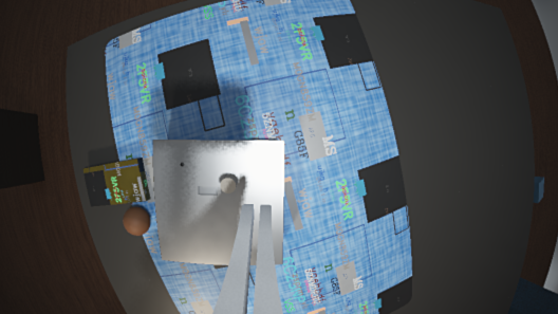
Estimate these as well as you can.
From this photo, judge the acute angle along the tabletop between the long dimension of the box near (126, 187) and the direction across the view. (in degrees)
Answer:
10°.
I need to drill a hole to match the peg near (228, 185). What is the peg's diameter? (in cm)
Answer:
1.4 centimeters.
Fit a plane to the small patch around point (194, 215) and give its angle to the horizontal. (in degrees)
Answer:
0°.
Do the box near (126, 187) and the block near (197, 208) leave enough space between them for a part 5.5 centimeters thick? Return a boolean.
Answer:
False
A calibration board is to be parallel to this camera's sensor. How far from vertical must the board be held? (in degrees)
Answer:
83°.
